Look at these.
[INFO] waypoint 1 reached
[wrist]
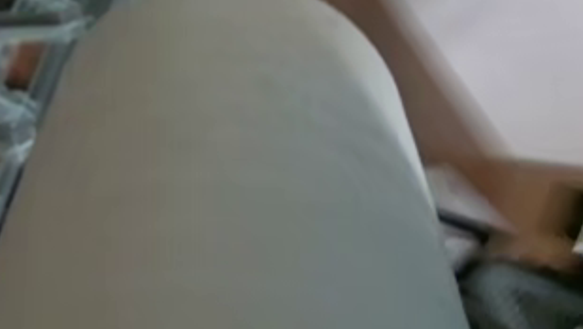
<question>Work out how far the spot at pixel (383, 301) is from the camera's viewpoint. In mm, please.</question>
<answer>75 mm</answer>
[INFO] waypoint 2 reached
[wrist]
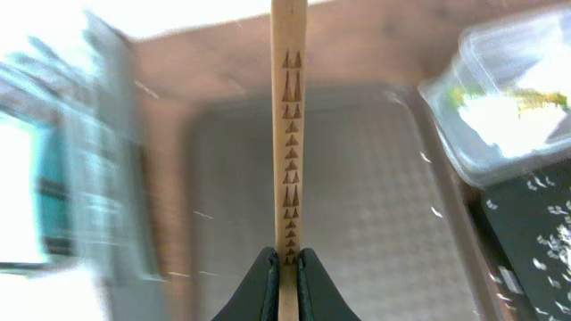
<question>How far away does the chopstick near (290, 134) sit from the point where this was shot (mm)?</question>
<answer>69 mm</answer>
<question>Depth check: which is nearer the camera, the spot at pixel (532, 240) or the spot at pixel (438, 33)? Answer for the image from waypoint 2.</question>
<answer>the spot at pixel (532, 240)</answer>
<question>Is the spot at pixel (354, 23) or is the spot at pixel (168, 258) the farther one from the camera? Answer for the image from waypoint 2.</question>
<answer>the spot at pixel (354, 23)</answer>
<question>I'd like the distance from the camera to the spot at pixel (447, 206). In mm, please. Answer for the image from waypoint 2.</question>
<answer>323 mm</answer>
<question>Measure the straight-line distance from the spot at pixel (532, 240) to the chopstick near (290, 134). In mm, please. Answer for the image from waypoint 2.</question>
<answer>376 mm</answer>
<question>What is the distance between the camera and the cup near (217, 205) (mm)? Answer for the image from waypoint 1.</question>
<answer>74 mm</answer>
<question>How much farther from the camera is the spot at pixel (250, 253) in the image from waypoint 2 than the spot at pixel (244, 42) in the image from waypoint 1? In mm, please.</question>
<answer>202 mm</answer>
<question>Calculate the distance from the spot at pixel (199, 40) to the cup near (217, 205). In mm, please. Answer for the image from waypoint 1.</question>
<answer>32 mm</answer>
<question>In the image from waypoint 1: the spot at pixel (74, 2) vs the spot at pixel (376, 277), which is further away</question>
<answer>the spot at pixel (74, 2)</answer>
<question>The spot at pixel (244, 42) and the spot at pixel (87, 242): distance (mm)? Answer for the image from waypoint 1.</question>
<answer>40 mm</answer>
